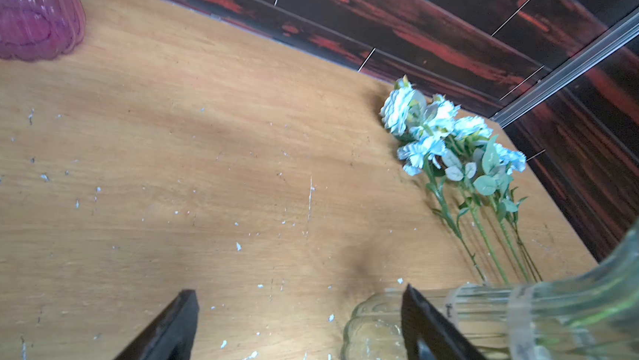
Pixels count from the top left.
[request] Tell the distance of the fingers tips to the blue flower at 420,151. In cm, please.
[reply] 34.9
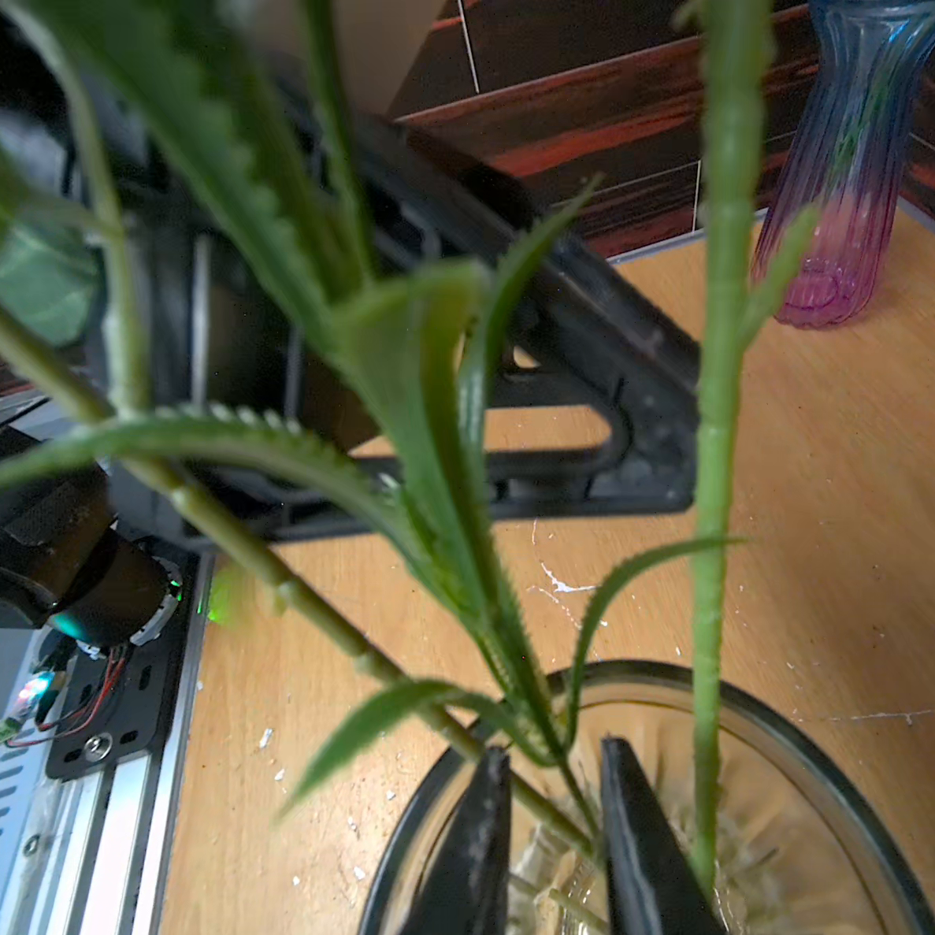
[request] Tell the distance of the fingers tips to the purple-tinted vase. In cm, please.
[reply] 43.2
